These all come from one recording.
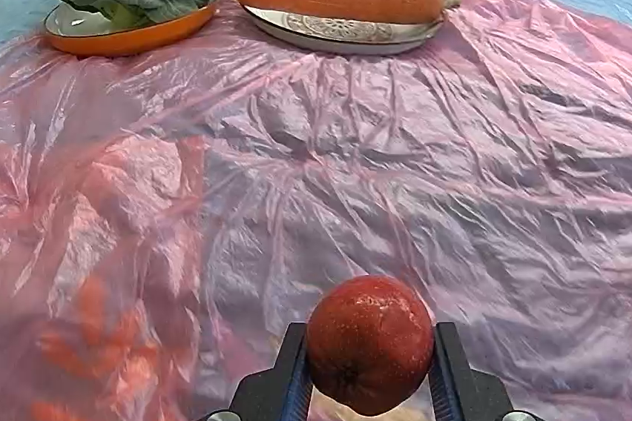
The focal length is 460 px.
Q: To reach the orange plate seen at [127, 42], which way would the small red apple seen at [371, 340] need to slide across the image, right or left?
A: left
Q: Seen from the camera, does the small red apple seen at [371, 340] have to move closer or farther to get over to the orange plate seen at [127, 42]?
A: farther
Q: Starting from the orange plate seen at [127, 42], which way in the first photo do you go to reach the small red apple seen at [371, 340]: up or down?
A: down
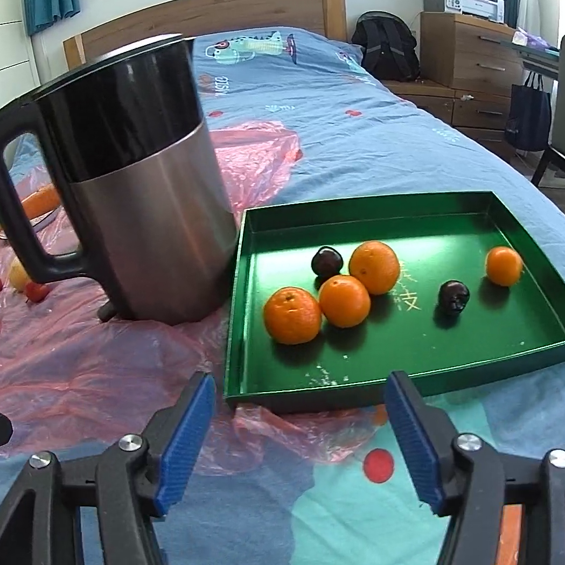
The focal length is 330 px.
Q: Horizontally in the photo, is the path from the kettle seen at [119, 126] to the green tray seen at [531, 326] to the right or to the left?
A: right
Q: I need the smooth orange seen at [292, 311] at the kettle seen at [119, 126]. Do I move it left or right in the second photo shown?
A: left
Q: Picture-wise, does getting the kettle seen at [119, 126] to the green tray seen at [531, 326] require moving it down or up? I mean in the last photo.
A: down
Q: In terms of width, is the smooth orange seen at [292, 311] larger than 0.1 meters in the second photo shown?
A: no
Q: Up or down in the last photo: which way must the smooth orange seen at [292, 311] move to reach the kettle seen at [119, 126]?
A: up
